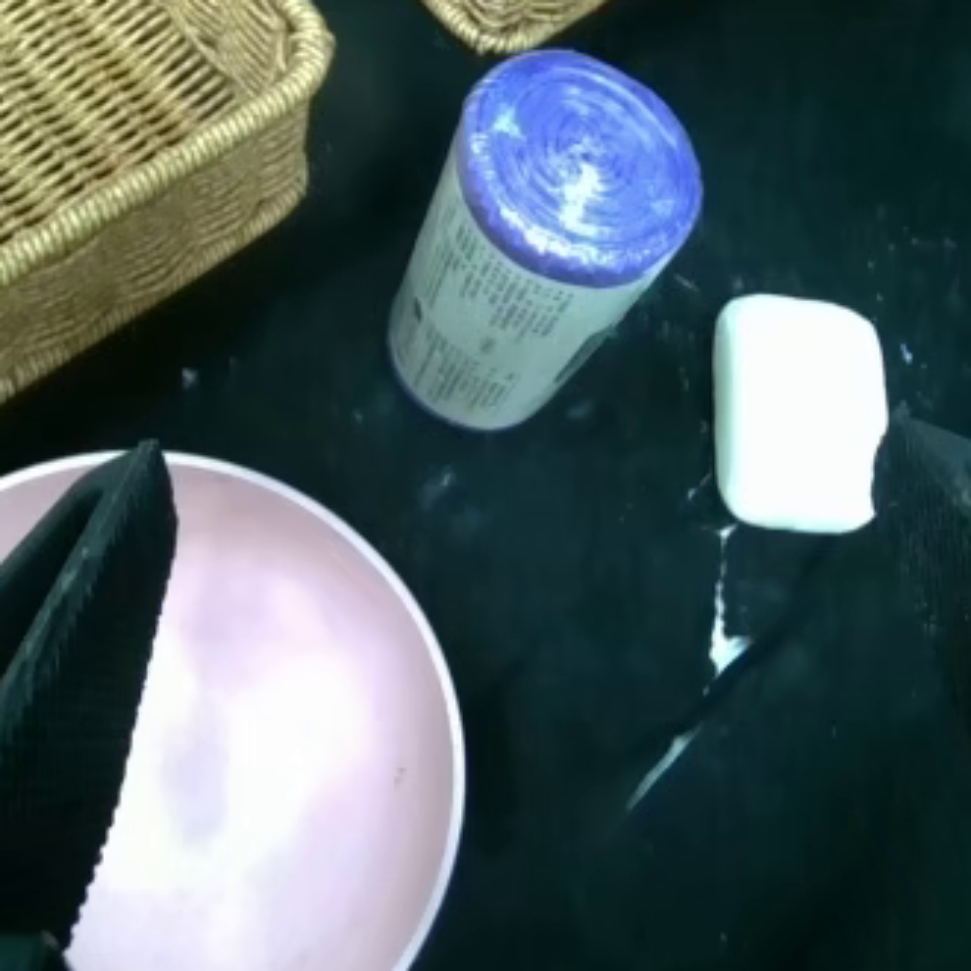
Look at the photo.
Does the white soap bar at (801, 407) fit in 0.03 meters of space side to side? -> nope
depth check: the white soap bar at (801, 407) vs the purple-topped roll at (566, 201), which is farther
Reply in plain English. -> As for the white soap bar at (801, 407) and the purple-topped roll at (566, 201), the farther away is the white soap bar.
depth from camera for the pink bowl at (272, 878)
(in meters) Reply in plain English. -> Along the camera's viewing axis, the pink bowl at (272, 878) is 0.268 meters out.
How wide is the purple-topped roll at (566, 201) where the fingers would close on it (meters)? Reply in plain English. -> The purple-topped roll at (566, 201) measures 0.058 meters across.
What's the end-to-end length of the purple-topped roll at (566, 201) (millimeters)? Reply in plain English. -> The longest side of the purple-topped roll at (566, 201) is approximately 116 millimeters.
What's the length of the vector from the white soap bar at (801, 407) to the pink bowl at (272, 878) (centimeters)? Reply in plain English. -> The vector from the white soap bar at (801, 407) to the pink bowl at (272, 878) has a length of 23.5 centimeters.
